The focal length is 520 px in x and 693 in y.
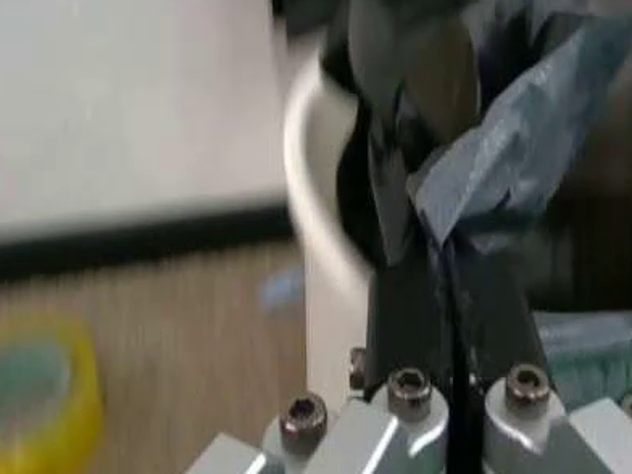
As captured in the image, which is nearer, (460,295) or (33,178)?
(460,295)

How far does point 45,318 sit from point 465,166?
1.655 ft

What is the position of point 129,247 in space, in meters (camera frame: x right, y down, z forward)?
(-0.185, 0.009, 0.563)

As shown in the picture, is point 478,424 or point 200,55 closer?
point 478,424

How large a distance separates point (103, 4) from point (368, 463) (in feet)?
1.485

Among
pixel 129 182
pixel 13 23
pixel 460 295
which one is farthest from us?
pixel 129 182

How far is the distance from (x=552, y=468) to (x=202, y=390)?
0.444 metres

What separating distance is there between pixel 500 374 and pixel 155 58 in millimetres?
452

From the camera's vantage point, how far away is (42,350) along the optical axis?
466mm

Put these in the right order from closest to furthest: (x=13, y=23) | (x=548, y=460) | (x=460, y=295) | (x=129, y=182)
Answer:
1. (x=548, y=460)
2. (x=460, y=295)
3. (x=13, y=23)
4. (x=129, y=182)

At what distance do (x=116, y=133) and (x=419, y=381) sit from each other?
0.471 m

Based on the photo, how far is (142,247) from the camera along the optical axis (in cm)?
56.6

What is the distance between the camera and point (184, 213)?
567 millimetres

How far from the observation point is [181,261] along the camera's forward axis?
584 millimetres

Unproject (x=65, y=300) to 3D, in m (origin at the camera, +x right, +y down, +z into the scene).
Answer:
(-0.240, 0.047, 0.546)

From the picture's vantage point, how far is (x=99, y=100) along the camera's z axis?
1.609 ft

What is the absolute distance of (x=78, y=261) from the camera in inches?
21.83

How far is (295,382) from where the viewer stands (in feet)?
1.646

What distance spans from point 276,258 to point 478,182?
0.483 meters

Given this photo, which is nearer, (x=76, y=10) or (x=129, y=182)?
(x=76, y=10)

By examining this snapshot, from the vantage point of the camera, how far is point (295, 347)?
20.73 inches

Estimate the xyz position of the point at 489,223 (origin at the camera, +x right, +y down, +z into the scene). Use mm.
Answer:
(45, -3, 132)

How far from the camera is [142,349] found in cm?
51.5
